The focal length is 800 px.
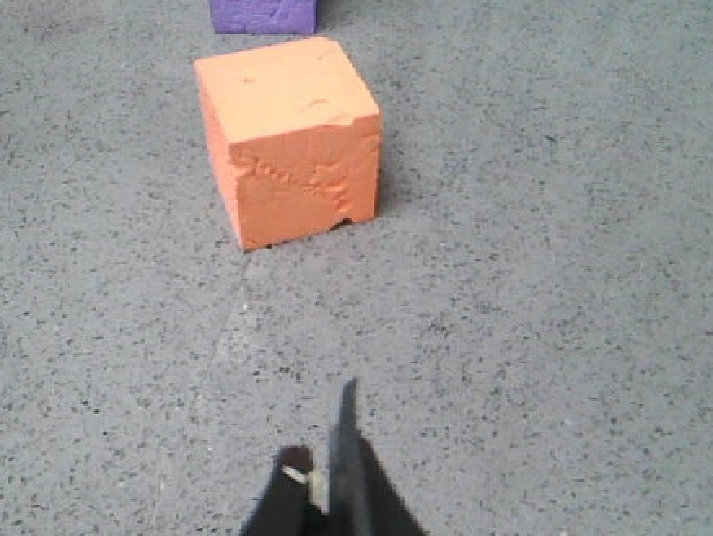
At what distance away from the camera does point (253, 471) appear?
0.907 feet

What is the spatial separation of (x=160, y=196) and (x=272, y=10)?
145 millimetres

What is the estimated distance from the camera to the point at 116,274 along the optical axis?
0.337m

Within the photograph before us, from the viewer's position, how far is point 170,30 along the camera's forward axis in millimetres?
465

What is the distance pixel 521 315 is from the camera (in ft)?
1.072

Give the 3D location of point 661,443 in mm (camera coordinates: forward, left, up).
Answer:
(288, -107, -62)

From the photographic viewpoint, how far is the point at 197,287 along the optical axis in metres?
0.333

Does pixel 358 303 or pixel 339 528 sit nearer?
pixel 339 528

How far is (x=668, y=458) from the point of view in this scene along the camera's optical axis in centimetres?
28.5

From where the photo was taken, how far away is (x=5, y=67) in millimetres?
438

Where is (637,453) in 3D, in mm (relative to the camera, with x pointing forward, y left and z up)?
(286, -98, -65)

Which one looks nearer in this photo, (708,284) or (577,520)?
(577,520)

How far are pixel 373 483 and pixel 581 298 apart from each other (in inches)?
9.91

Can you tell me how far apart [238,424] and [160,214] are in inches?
4.68

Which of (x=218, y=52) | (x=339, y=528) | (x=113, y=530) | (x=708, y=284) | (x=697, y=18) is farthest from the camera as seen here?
(x=697, y=18)

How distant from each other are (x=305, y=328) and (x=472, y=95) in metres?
0.177

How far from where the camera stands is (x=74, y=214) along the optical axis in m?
0.361

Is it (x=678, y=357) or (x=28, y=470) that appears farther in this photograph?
(x=678, y=357)

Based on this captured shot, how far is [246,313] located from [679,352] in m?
0.169

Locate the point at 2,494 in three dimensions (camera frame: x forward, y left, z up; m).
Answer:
(0.268, 0.121, -0.077)

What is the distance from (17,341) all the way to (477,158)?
0.736 feet

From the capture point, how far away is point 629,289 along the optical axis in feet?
1.108

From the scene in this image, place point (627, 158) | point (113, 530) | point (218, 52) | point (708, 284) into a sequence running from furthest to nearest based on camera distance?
point (218, 52)
point (627, 158)
point (708, 284)
point (113, 530)
